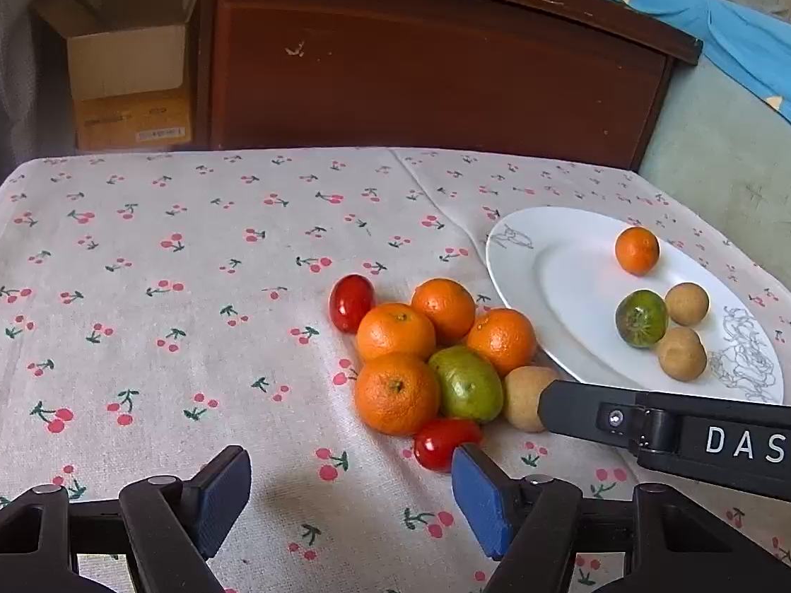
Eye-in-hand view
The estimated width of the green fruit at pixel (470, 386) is 0.023m.
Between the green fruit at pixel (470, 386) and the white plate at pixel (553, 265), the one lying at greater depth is the white plate.
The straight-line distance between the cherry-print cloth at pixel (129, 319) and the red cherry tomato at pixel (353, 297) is 0.101m.
